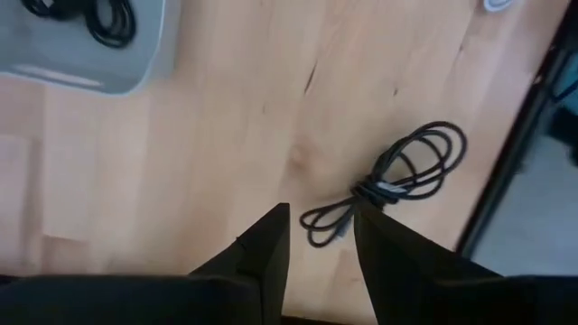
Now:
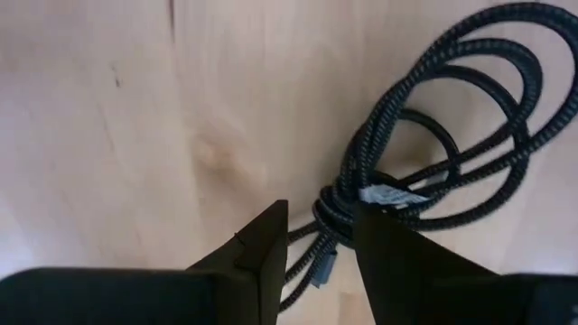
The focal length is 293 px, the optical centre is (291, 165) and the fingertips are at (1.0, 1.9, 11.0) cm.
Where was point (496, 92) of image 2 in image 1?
[435, 151]
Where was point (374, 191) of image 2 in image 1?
[383, 184]
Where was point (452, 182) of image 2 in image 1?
[414, 185]
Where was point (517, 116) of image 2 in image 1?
[444, 161]
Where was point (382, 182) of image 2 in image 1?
[388, 181]
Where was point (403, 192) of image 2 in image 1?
[395, 186]
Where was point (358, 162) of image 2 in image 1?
[381, 170]
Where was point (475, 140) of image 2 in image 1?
[425, 169]
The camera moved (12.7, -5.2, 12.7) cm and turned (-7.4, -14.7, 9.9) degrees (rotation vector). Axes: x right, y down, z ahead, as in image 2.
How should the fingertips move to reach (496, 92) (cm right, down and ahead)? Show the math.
Same point in image 1: (435, 151)
Lens distortion: small
With the camera's turn undone = (435, 151) rotated by (7.4, 14.7, -9.9) degrees = (540, 69)
Disparity in x = 540 − 496 = 44 px
Pixels from centre = 540 − 291 = 249 px
Depth = (focal length × move right − pixels from centre × move ahead) ÷ disparity = (293 × 12.7 − 249 × 12.7) ÷ 44 = (3721.1 − 3162.3) ÷ 44 = 558.8 ÷ 44 = 12.7 cm
Right of the camera = (x − centre x) × depth ÷ focal length = (496 − 291) × 12.7 ÷ 293 = 8.9 cm
Down from the camera = (y − centre y) × depth ÷ focal length = (92 − 165) × 12.7 ÷ 293 = -3.2 cm
Offset = (right, down, depth) − fingertips = (8.9, -3.2, 12.7) − (1.0, 1.9, 11.0) = (7.9, -5.1, 1.7) cm
Would the fingertips close on that exact spot? no
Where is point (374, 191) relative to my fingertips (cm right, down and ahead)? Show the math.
Same point in image 1: (383, 184)
Lens distortion: small
With the camera's turn undone = (383, 184) rotated by (7.4, 14.7, -9.9) degrees = (474, 121)
Disparity in x = 474 − 374 = 100 px
Pixels from centre = 474 − 291 = 183 px
Depth = (focal length × move right − pixels from centre × move ahead) ÷ disparity = (293 × 12.7 − 183 × 12.7) ÷ 100 = (3721.1 − 2324.1) ÷ 100 = 1397 ÷ 100 = 14.0 cm
Right of the camera = (x − centre x) × depth ÷ focal length = (374 − 291) × 14.0 ÷ 293 = 4.0 cm
Down from the camera = (y − centre y) × depth ÷ focal length = (191 − 165) × 14.0 ÷ 293 = 1.2 cm
Offset = (right, down, depth) − fingertips = (4.0, 1.2, 14.0) − (1.0, 1.9, 11.0) = (3.0, -0.7, 3.0) cm
Would the fingertips close on that exact spot? no
